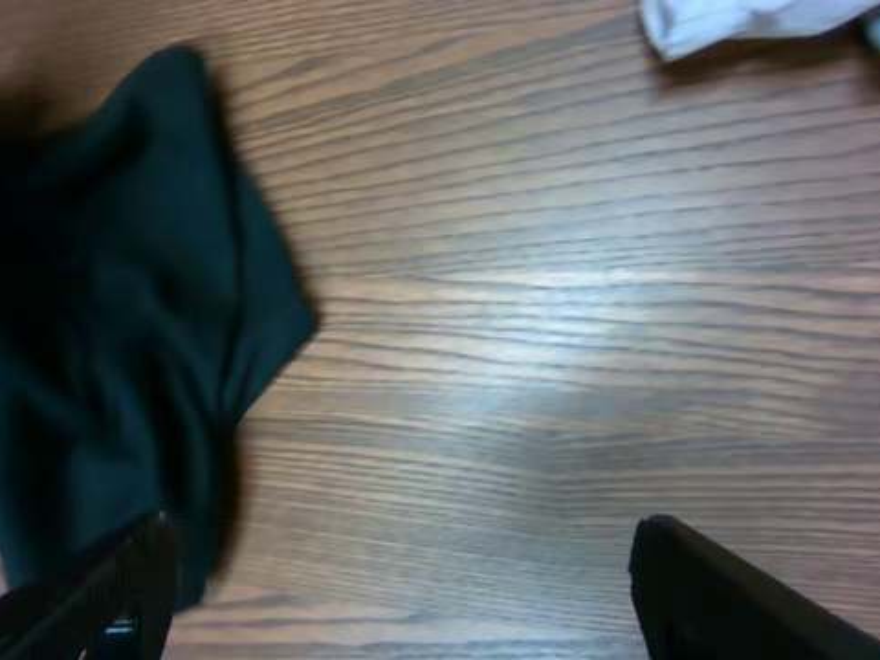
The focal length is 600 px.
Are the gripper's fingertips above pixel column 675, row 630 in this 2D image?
yes

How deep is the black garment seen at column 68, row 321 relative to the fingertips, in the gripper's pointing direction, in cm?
about 23.0cm

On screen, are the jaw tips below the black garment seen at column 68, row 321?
yes

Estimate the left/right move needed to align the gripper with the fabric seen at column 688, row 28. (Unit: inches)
4.3in right

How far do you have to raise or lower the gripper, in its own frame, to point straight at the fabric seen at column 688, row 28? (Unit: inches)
3.2in up

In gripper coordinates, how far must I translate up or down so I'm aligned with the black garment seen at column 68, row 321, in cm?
6.4cm down

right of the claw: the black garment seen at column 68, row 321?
no

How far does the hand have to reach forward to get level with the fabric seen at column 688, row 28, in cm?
about 18.4cm

